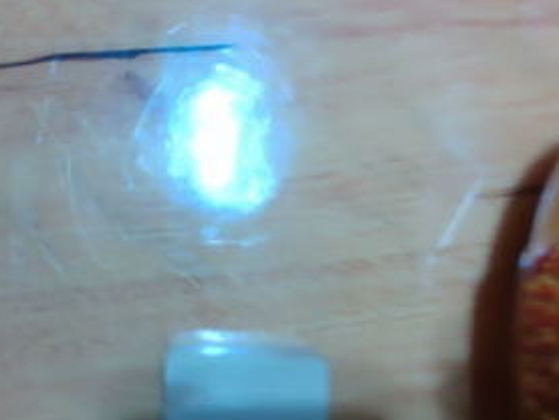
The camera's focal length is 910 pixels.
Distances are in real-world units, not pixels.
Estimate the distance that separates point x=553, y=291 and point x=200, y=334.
4.7 inches.
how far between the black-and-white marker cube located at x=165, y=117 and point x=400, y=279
No black-and-white marker cube in view, so I can't say.
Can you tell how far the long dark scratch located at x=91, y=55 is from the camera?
12.6 inches.
